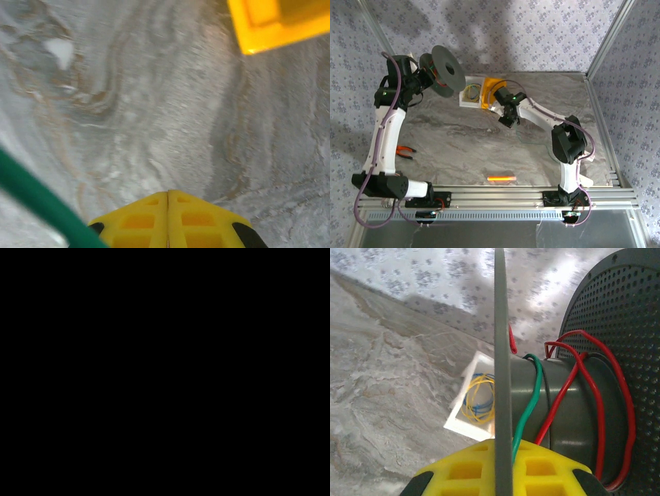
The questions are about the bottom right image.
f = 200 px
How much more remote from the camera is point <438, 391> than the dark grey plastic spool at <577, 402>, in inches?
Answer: Approx. 14.3 in
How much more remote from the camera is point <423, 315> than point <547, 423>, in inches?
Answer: Approx. 17.2 in
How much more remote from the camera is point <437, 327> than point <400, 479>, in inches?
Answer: Approx. 7.0 in
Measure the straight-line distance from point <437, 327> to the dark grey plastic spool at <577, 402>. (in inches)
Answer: Approx. 19.7 in
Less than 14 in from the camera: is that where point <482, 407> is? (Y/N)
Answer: N
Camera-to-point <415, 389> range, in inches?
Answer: Approx. 17.7 in
